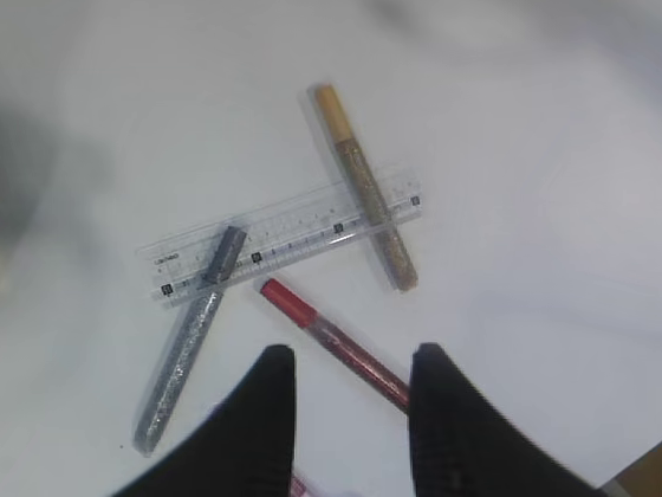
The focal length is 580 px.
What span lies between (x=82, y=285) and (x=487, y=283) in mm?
238

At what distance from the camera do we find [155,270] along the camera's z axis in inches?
12.73

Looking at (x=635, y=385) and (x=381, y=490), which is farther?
(x=635, y=385)

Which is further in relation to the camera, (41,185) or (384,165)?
(384,165)

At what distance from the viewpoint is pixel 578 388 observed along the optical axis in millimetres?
386

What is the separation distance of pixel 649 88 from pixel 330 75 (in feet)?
0.728

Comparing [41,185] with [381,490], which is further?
[381,490]

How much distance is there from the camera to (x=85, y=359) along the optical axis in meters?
0.318

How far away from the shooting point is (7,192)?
1.005ft

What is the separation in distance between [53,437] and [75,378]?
0.032 metres

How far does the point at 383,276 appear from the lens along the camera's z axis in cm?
35.3

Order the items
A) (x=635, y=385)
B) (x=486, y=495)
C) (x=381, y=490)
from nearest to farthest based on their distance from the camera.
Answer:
1. (x=486, y=495)
2. (x=381, y=490)
3. (x=635, y=385)

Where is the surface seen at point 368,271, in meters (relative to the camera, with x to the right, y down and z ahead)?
(0.023, 0.014, 0.351)

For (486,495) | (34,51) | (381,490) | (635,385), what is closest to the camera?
(486,495)

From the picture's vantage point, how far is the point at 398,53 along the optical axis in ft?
1.150

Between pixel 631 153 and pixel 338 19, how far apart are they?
21.6 cm

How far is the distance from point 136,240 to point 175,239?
20 millimetres

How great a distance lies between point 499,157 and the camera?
1.205ft

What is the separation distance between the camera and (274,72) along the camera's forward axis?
1.098 ft

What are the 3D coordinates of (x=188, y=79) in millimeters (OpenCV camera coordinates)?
(-79, -94, 324)

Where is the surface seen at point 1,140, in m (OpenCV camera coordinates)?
(-0.170, -0.056, 0.305)

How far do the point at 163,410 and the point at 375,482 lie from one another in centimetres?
13.4

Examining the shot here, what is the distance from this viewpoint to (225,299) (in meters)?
0.333
